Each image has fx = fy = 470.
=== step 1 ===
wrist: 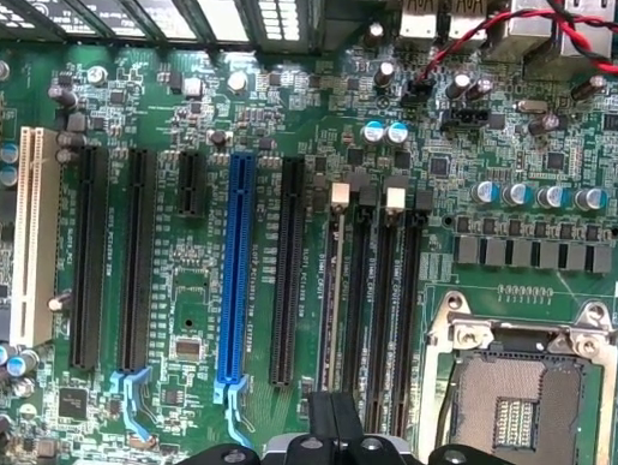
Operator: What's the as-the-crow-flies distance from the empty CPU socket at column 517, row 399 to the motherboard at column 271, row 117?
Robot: Approx. 15.2 cm
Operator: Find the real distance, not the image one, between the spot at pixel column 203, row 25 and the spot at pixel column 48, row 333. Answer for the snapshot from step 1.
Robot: Approx. 13.7 cm
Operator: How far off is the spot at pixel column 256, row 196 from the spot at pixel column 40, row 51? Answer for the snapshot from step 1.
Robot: Approx. 10.9 cm
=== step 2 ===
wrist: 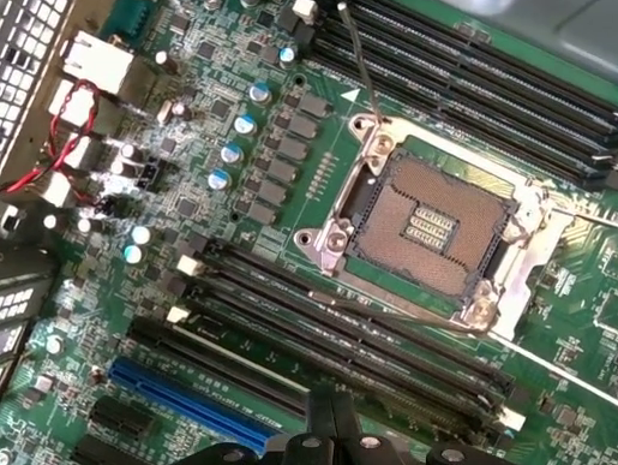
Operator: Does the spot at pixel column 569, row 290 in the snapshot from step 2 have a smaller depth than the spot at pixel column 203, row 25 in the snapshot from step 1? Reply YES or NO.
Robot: NO
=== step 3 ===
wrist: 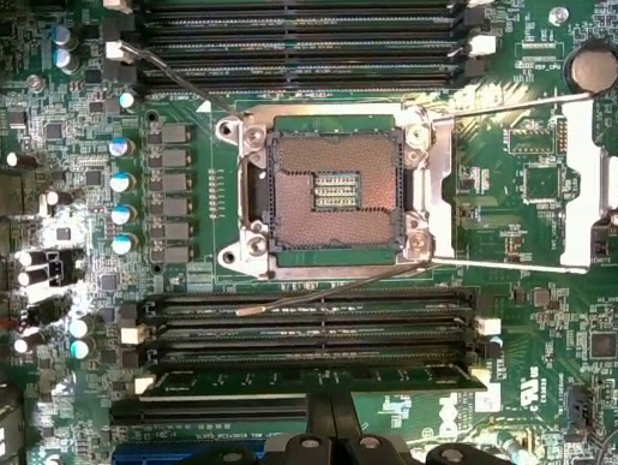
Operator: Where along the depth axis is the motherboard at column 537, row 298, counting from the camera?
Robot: Approx. 21.4 cm
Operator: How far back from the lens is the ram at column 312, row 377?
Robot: Approx. 19.7 cm
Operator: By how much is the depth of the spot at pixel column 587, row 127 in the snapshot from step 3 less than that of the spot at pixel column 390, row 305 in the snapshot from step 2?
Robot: 5.2 cm
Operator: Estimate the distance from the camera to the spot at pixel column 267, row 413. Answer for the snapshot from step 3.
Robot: Approx. 20.8 cm
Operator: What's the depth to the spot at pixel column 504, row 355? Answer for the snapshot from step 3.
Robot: Approx. 21.7 cm
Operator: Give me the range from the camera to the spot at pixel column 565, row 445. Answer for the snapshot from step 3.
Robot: Approx. 21.9 cm
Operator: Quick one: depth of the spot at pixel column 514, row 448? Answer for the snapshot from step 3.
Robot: Approx. 21.9 cm
